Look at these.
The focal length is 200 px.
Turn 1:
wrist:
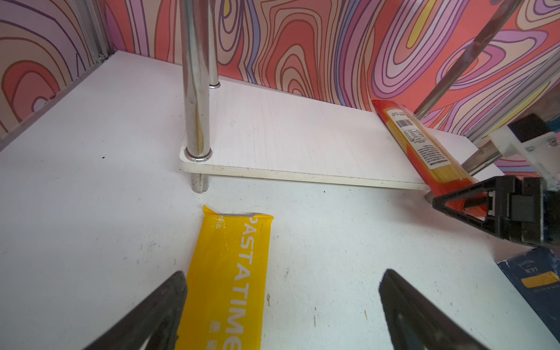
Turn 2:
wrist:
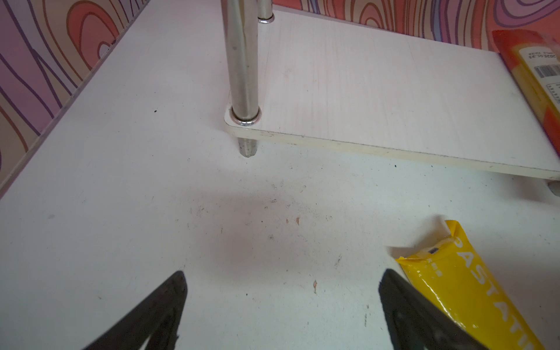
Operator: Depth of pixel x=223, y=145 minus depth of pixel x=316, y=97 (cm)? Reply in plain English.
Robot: The depth of pixel x=223, y=145 exceeds that of pixel x=316, y=97 by 3.6 centimetres.
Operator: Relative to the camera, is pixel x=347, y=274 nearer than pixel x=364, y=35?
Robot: Yes
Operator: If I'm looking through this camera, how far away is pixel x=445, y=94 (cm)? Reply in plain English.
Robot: In this image, the depth of pixel x=445, y=94 is roughly 24.9 centimetres.
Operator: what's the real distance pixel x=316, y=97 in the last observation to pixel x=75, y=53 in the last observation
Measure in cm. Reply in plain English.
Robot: Pixel x=75, y=53 in the last observation lies at a distance from pixel x=316, y=97 in the last observation of about 38.5 centimetres.
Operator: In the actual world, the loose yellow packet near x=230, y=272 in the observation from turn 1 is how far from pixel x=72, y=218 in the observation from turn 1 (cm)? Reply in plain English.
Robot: Going straight from the loose yellow packet near x=230, y=272 in the observation from turn 1 to pixel x=72, y=218 in the observation from turn 1 covers 18.5 centimetres.
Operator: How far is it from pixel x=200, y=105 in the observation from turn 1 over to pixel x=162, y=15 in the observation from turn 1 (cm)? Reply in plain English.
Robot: In the real scene, pixel x=200, y=105 in the observation from turn 1 and pixel x=162, y=15 in the observation from turn 1 are separated by 41.7 centimetres, point to point.
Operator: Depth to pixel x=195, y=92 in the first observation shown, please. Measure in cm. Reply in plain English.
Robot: Pixel x=195, y=92 in the first observation shown lies at roughly 17.4 centimetres from the camera.
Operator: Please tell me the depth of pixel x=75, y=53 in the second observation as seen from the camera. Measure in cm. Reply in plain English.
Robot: Measured from the camera, pixel x=75, y=53 in the second observation is 30.7 centimetres away.
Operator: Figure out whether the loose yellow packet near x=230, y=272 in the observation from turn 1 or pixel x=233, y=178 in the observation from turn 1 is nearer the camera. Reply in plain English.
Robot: In the comparison between pixel x=233, y=178 in the observation from turn 1 and the loose yellow packet near x=230, y=272 in the observation from turn 1, the closer to the camera is the loose yellow packet near x=230, y=272 in the observation from turn 1.
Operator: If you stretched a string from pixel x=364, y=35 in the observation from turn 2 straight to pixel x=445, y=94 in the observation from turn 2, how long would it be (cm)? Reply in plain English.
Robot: Measured in 3D, the distance from pixel x=364, y=35 in the observation from turn 2 to pixel x=445, y=94 in the observation from turn 2 is 13.1 centimetres.
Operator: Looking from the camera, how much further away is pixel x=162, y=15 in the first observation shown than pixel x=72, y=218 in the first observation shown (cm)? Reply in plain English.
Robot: How much farther pixel x=162, y=15 in the first observation shown is than pixel x=72, y=218 in the first observation shown from the camera: 22.5 centimetres.
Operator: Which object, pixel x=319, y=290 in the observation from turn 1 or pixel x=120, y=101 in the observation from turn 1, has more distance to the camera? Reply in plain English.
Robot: In terms of distance to the camera, between pixel x=319, y=290 in the observation from turn 1 and pixel x=120, y=101 in the observation from turn 1 the larger belongs to pixel x=120, y=101 in the observation from turn 1.
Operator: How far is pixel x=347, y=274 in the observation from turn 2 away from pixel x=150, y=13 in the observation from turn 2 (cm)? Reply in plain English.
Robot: The distance separating pixel x=347, y=274 in the observation from turn 2 and pixel x=150, y=13 in the observation from turn 2 is roughly 48.9 centimetres.
